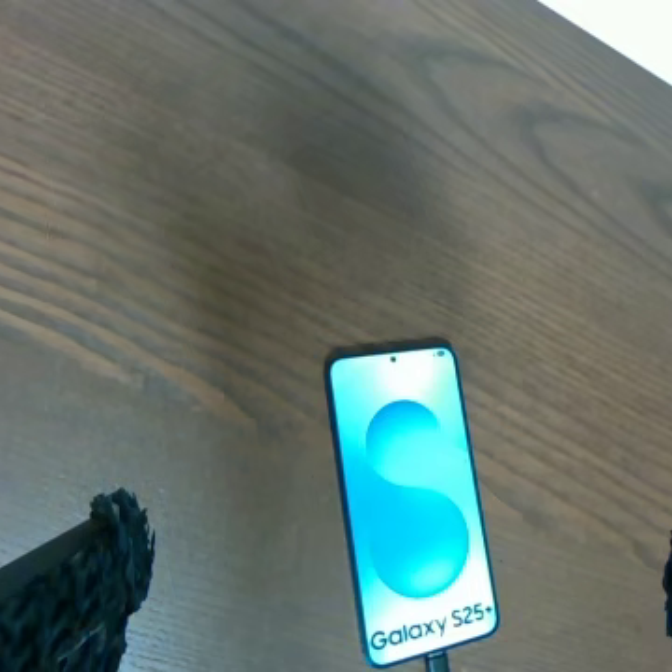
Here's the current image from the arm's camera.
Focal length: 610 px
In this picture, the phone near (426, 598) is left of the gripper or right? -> That's right.
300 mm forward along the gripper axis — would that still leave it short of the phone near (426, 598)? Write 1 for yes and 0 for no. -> 0
